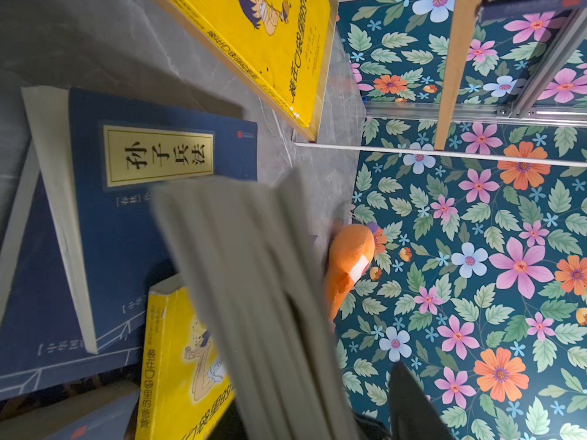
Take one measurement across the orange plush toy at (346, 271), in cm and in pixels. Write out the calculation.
Real size ≈ 7.8 cm
Edges: (328, 259), (358, 280)
Apparent size = √((358 - 328)² + (280 - 259)²) = 37 px
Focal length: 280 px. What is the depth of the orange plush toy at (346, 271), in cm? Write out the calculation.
Depth = focal length · real size / apparent size = 280 · 7.8 / 37 = 59.0 cm
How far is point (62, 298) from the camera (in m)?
0.144
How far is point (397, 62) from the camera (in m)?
0.652
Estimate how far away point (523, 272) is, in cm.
72.2
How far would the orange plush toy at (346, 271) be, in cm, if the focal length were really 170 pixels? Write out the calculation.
Depth = focal length · real size / apparent size = 170 · 7.8 / 37 = 35.8 cm
